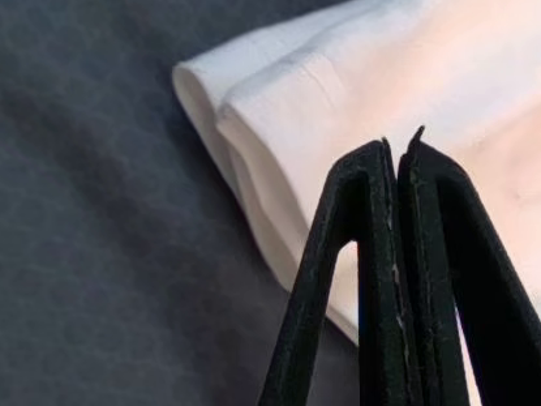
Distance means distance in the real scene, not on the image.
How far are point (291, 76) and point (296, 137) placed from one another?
13mm

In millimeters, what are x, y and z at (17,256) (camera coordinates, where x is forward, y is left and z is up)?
(178, 52, -11)

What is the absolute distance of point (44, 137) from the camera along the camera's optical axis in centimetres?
18.3

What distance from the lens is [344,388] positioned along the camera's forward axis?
22.5 cm

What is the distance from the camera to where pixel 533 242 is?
0.821ft

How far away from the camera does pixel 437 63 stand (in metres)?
0.215

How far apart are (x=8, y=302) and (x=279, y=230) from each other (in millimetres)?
60

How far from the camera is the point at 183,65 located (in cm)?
19.0

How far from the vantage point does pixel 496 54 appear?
9.02 inches

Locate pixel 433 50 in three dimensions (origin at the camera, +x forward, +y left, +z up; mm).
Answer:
(214, -42, 39)

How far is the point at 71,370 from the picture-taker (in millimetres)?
184

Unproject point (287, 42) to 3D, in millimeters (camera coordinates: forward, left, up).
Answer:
(202, -4, 38)

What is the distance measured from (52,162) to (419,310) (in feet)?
0.358

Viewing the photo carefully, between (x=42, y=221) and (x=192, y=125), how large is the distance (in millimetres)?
41

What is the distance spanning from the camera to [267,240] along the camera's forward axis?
19.9cm

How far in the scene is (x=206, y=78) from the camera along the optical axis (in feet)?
0.616

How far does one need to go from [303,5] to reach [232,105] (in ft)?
0.205
